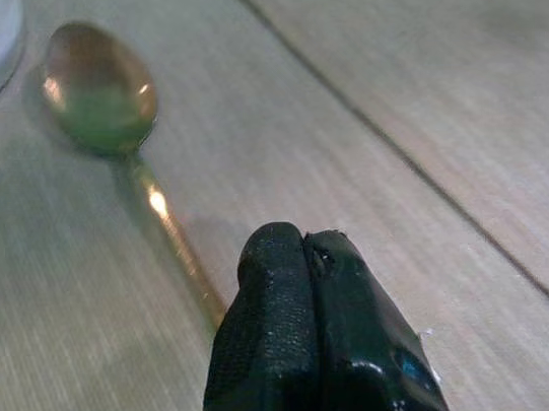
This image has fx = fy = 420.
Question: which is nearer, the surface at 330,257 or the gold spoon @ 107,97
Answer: The surface at 330,257 is nearer.

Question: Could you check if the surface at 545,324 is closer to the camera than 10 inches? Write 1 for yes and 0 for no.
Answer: 1

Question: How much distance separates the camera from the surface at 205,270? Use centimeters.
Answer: I'd estimate 15.6 centimeters.

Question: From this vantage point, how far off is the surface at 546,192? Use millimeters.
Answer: Looks like 186 millimeters.

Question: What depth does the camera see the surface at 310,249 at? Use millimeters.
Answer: The surface at 310,249 sits about 83 millimeters away.

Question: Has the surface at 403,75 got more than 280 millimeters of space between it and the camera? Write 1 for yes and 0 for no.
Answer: 0

